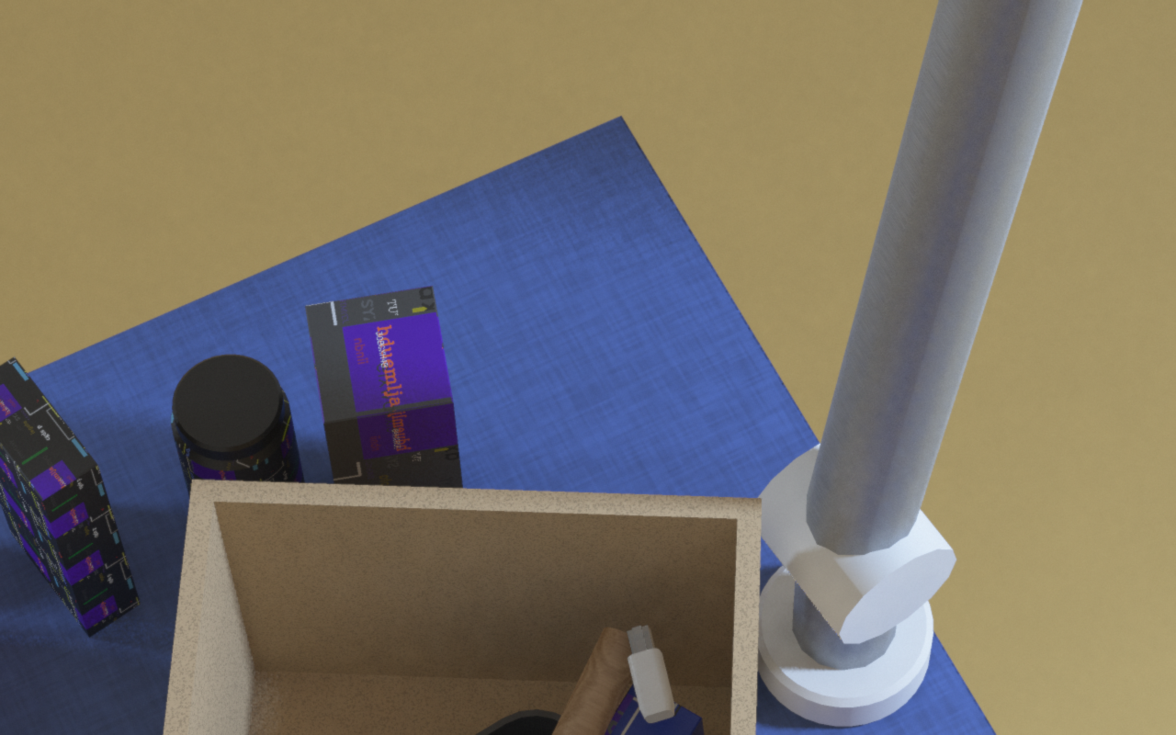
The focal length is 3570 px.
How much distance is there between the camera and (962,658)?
2.99m

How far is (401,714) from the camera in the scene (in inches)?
80.63

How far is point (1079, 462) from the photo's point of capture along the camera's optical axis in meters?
3.08

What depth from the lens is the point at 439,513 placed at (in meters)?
1.87

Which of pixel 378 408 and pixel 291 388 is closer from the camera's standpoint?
pixel 378 408

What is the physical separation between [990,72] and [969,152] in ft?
0.19

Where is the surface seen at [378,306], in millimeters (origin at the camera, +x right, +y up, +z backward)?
(-115, 34, -1956)

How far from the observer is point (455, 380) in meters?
2.16

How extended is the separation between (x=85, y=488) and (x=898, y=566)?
1.455ft

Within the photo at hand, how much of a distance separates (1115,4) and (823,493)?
1534 millimetres

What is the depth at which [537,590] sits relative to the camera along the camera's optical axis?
195.0cm

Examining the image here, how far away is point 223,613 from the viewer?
1.93 meters

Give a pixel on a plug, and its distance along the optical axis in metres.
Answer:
[650,676], 1.876 metres

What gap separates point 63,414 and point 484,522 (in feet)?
1.25

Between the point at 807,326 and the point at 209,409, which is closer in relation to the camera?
the point at 209,409

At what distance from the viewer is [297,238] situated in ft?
10.51

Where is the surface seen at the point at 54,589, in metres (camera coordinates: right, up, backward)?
(-0.312, -0.130, -2.087)

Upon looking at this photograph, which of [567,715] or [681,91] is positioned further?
[681,91]
